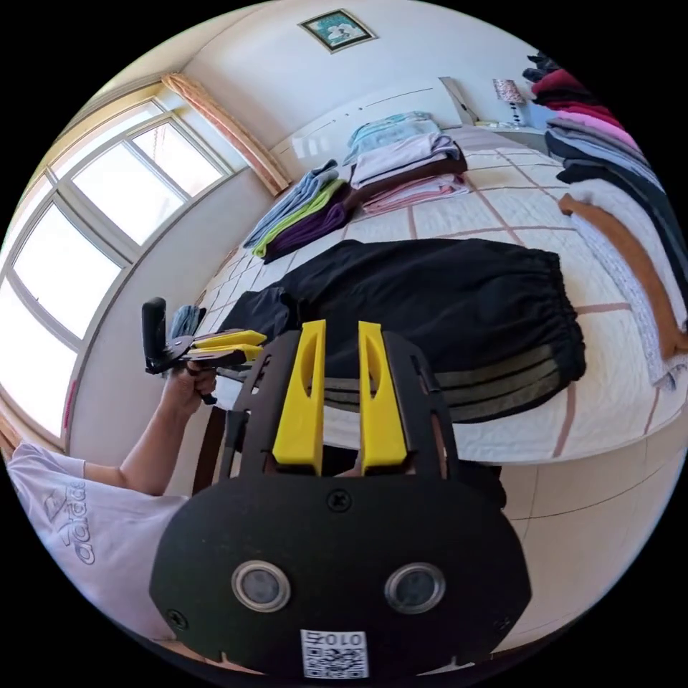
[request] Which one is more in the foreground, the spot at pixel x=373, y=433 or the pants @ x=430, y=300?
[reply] The spot at pixel x=373, y=433
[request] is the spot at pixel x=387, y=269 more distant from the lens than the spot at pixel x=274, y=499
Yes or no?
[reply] Yes
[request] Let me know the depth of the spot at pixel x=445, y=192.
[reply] 40.3 centimeters
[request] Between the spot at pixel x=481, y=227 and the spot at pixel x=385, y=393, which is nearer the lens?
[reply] The spot at pixel x=385, y=393
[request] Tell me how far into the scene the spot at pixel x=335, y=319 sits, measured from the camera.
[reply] 34.4 centimeters
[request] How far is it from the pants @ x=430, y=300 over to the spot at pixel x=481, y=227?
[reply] 25.4 centimeters
